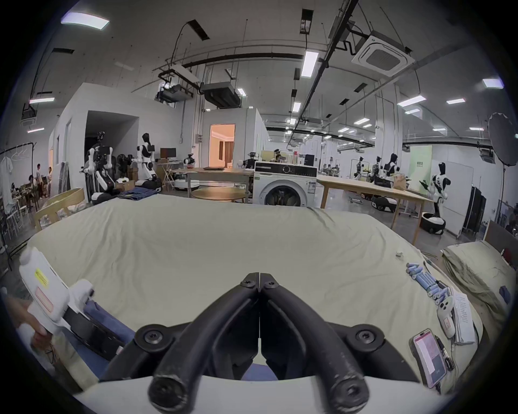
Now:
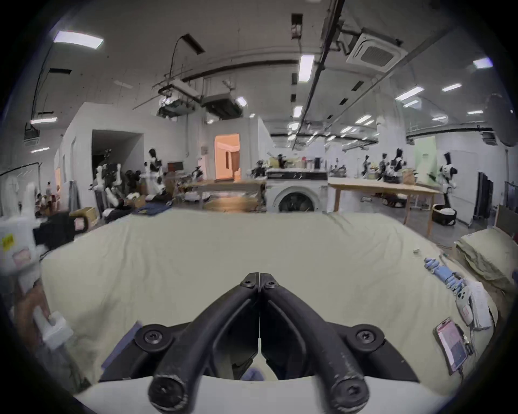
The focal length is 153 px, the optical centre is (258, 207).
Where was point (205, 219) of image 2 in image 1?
[188, 205]
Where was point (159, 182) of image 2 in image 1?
[150, 167]
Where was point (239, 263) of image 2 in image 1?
[213, 250]
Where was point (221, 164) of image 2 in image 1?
[214, 154]
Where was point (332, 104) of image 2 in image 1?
[332, 103]
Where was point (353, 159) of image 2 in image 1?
[347, 160]
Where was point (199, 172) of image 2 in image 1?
[191, 160]
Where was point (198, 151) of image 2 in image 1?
[192, 138]
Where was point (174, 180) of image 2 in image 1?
[165, 167]
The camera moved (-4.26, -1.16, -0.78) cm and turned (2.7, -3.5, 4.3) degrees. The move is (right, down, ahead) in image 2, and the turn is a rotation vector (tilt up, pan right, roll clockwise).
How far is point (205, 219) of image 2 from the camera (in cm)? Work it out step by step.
Same point in image 1: (188, 205)
Lens distortion: small
Without the rotation = (188, 205) rotated by (-2.7, 3.5, -4.3) degrees = (199, 217)
Parallax in x = 199 - 205 = -6 px, too small to triangulate
Estimated depth ~ 93.1 cm
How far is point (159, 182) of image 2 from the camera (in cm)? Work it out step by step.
Same point in image 1: (150, 167)
Lens distortion: too large to triangulate
Estimated depth ~ 340.0 cm
